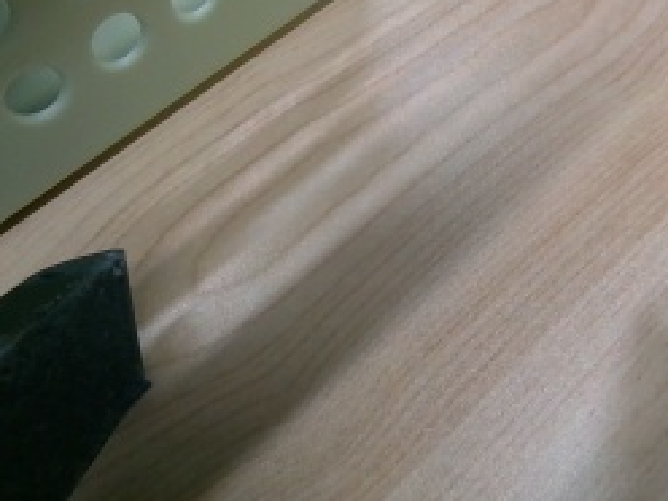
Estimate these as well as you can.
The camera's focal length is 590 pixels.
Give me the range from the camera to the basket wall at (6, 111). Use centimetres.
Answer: ~9.1 centimetres
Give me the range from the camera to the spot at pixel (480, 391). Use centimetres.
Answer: ~9.3 centimetres
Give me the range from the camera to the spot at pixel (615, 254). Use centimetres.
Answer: ~10.1 centimetres
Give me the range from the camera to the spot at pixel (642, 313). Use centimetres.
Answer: ~9.7 centimetres
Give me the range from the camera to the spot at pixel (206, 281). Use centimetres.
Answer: ~10.4 centimetres
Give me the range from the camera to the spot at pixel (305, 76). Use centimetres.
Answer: ~12.1 centimetres
